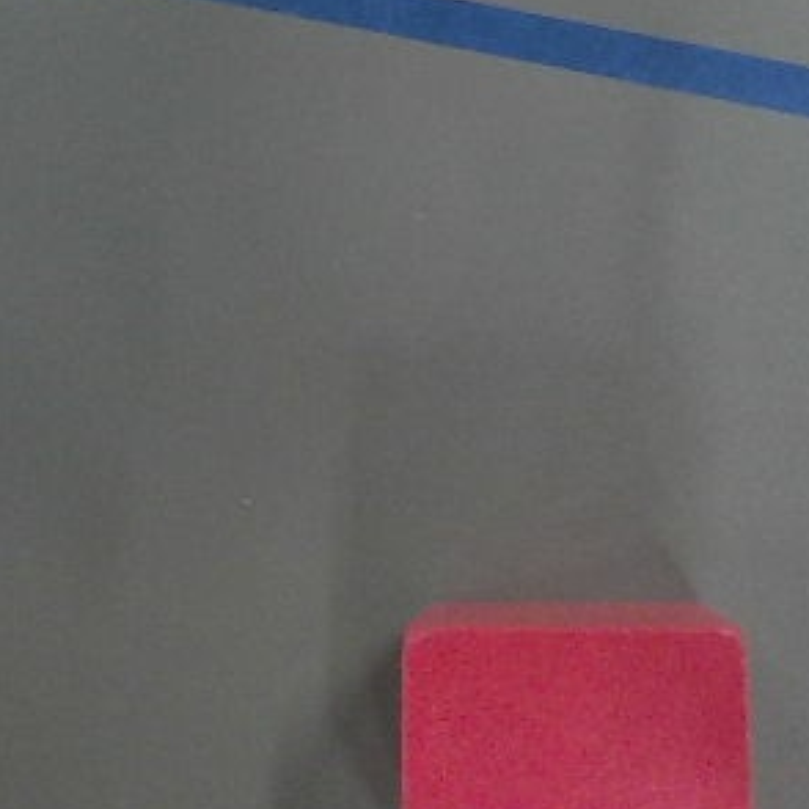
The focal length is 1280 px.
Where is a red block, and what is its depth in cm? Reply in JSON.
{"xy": [576, 736], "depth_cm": 18.5}
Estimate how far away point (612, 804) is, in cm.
18.3
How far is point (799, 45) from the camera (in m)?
0.251
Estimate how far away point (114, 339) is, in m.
0.249
